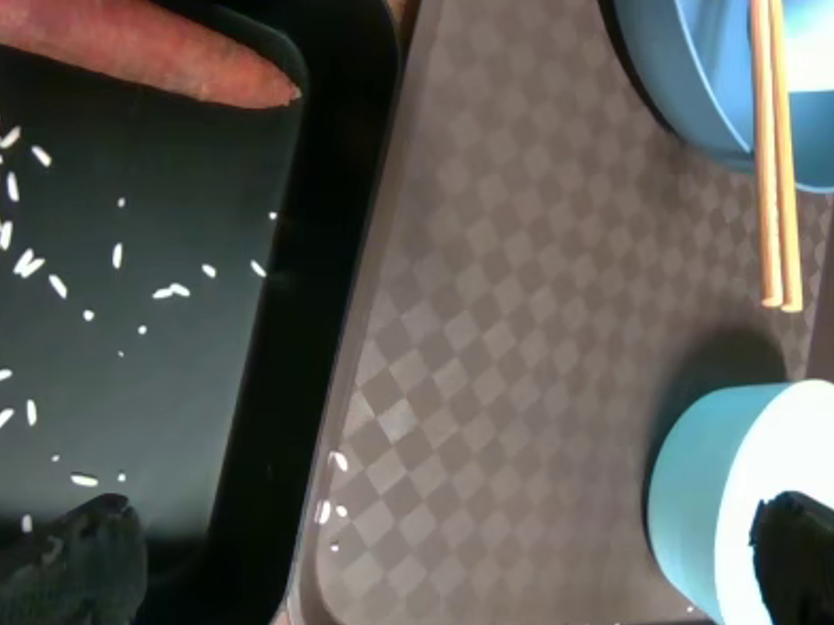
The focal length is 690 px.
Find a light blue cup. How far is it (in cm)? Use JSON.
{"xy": [764, 441], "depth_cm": 27.4}
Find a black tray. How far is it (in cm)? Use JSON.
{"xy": [149, 413], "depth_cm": 18.9}
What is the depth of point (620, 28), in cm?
28.5
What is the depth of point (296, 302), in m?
0.196
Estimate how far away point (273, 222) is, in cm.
20.6
